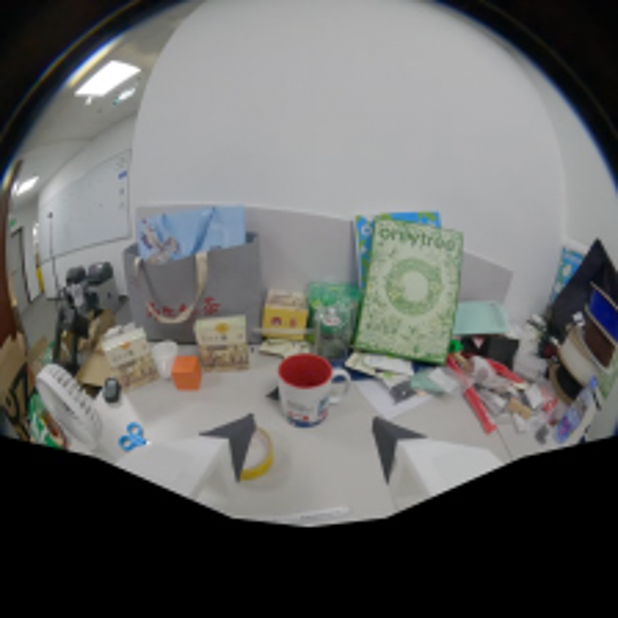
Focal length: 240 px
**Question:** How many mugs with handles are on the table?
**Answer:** Just one mug

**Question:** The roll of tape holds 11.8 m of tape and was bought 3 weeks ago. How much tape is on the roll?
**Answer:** The roll holds 11.8 m of tape.

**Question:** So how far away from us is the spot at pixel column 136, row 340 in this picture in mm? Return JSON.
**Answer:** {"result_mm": 365}

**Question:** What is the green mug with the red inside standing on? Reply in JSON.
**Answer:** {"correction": "The mug with the red inside is mostly white on the outside, not green.", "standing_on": "table"}

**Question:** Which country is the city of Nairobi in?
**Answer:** Nairobi is in Kenya.

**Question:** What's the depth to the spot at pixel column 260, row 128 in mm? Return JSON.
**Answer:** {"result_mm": 429}

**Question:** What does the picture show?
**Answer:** A cluttered table against a pale wall holds a mug, a gray bag, small boxes, a green box, a fan and various packets.

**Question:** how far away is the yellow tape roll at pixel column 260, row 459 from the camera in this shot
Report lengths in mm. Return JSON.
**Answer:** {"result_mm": 308}

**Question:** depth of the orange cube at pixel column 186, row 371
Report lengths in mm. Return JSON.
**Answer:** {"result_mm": 395}

